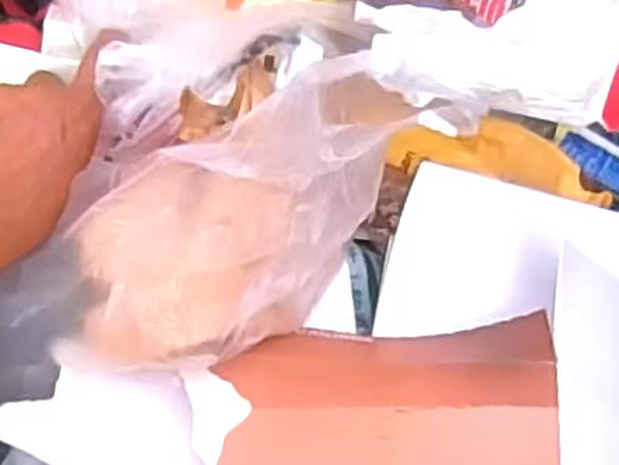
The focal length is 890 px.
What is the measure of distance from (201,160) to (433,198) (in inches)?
4.76

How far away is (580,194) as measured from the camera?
44.4 centimetres

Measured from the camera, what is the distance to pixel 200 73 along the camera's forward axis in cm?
43.0

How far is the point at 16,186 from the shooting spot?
0.395 meters

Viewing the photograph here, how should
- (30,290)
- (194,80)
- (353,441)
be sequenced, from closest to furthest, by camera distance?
1. (353,441)
2. (30,290)
3. (194,80)

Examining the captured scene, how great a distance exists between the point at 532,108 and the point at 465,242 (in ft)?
0.246

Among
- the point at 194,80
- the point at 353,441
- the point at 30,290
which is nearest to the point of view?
the point at 353,441

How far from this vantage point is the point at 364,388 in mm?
365

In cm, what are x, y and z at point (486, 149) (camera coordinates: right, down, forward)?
(9.4, -4.5, 47.7)

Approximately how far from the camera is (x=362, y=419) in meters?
0.350

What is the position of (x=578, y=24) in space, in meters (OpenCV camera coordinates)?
(0.111, -0.086, 0.367)

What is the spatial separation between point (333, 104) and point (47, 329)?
0.166m

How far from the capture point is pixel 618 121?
1.260 feet

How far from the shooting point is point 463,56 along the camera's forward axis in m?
0.367

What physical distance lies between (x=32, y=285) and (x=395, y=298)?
0.165 meters

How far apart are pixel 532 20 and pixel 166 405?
0.220 meters

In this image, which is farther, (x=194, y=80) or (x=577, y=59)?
(x=194, y=80)

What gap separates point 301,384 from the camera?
369 millimetres

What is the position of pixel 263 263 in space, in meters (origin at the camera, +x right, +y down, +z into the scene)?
(-0.019, 0.012, 0.356)

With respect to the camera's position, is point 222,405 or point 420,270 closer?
point 222,405

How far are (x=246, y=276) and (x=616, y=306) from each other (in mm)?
174

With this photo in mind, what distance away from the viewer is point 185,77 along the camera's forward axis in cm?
42.8

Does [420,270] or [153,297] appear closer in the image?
[153,297]
